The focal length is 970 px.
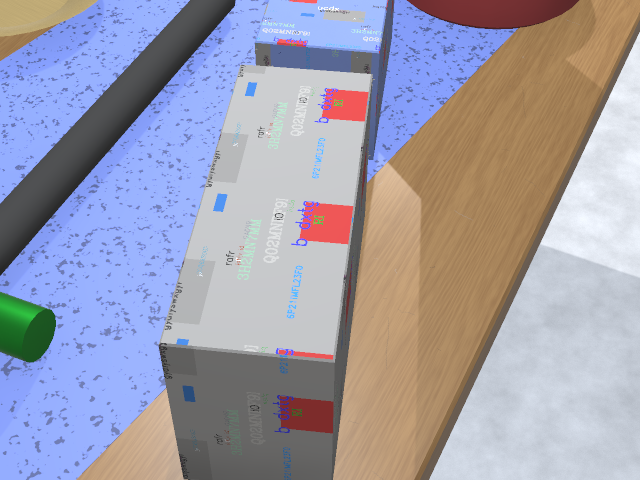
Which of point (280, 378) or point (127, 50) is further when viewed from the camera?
point (127, 50)

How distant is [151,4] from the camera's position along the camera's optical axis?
0.680 meters

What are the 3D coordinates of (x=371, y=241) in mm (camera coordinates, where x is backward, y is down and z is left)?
(-522, 1, -28)

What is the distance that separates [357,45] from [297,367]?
0.224m

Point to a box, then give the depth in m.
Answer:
[271,280], 0.374 m

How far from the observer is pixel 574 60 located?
63.7cm

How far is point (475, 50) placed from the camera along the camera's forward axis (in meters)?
0.644

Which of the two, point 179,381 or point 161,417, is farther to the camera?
point 161,417

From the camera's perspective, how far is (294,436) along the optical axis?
1.266ft

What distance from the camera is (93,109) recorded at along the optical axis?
55.9cm

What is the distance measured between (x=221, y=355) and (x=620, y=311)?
102.3 centimetres

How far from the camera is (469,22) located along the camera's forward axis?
65.6 centimetres

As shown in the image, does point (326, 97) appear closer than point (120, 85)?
Yes

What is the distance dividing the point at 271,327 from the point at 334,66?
20.9 centimetres

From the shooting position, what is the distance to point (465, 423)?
1.157 meters

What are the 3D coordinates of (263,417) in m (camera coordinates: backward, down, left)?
(-0.379, 0.069, 0.022)

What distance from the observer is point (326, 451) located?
39.1cm

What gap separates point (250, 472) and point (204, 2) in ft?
1.130
